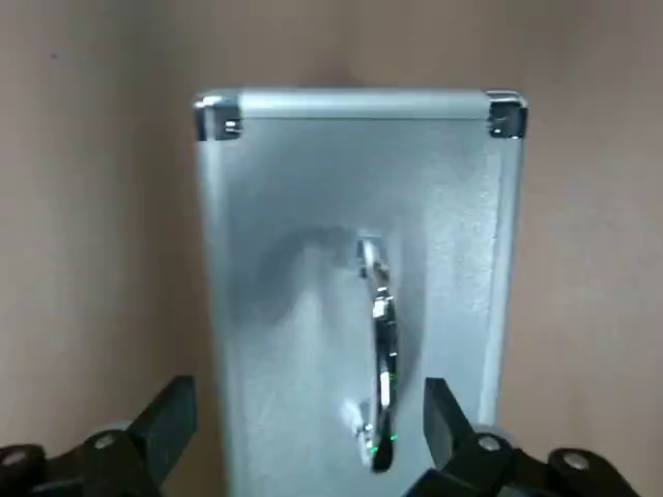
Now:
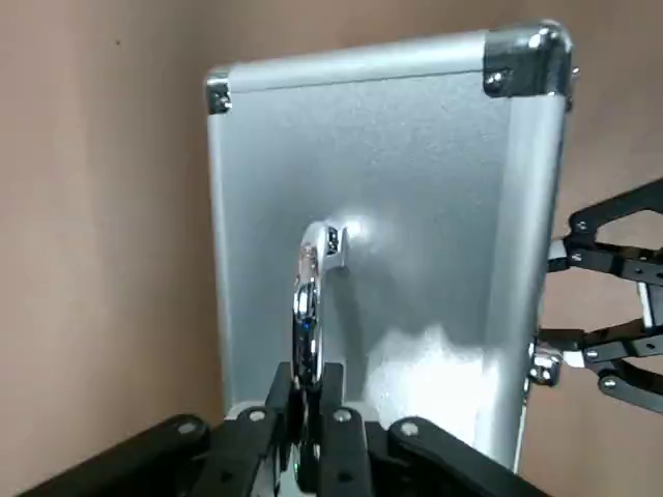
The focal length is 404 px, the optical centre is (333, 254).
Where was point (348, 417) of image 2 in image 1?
on the gripper
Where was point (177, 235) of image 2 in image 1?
[124, 260]
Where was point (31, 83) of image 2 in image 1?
out of view
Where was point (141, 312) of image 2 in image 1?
[89, 345]
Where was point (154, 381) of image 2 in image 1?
[109, 419]
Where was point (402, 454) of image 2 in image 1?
on the gripper
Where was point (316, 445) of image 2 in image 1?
moved
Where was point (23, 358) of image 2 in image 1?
out of view
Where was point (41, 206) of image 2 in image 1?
out of view
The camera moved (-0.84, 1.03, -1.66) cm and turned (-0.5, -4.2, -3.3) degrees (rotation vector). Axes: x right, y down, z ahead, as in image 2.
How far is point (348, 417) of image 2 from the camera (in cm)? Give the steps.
In image 1: it moves with the camera, so can't triangulate
Depth by eye ≈ 10.7 cm
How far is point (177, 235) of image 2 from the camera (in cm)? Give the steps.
In image 1: (124, 260)
Lens distortion: small
Corrected for the turn = (124, 260) rotated by (0.5, 4.2, 3.3) degrees = (160, 246)
Shift in x = 160 - 177 = -17 px
Pixels from centre = 160 - 333 = -173 px
Depth = (focal length * move right - pixels from centre * move ahead) / shift = (404 * (-0.84) - (-173) * (-1.66)) / (-17) = (-339.36 - 287.18) / (-17) = -626.54 / (-17) = 36.9 cm
